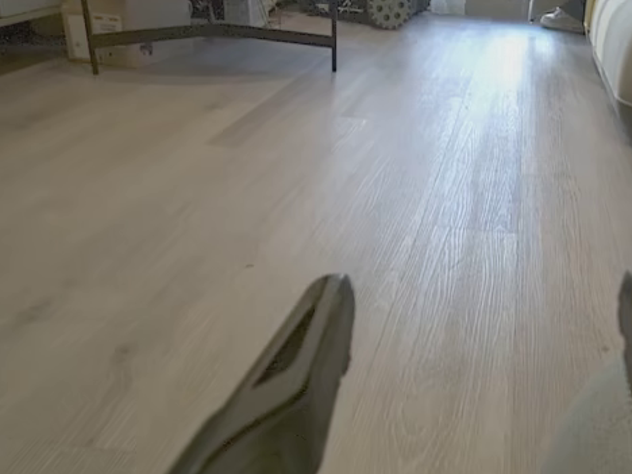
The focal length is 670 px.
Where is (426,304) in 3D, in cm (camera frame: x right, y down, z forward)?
(16.0, 10.0, 98.6)

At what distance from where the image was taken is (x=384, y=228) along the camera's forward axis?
1207mm

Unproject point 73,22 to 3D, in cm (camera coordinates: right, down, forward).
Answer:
(-72.3, -66.2, 223.8)

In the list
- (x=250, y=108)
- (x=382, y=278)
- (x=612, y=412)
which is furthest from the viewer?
(x=250, y=108)

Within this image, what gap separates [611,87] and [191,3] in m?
1.56

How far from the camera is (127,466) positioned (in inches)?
29.79

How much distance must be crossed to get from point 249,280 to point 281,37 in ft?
4.92

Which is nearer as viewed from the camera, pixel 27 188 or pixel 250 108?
pixel 27 188

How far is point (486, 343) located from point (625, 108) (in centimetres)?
96.3

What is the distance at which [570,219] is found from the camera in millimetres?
1207

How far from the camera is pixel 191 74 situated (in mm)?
2202

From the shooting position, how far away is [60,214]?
51.38 inches

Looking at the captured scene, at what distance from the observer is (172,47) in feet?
7.97

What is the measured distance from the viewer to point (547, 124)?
5.636 feet

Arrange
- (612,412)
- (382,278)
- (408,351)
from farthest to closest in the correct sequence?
(382,278), (408,351), (612,412)

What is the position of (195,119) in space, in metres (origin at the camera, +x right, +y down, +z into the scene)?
(-0.291, -0.296, 1.784)

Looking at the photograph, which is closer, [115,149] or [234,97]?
[115,149]

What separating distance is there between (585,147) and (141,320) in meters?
1.09

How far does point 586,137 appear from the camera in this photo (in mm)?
1631

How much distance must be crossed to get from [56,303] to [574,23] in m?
2.74

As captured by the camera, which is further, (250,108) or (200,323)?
(250,108)

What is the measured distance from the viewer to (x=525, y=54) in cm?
253.2

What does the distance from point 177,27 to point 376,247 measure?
147.7cm
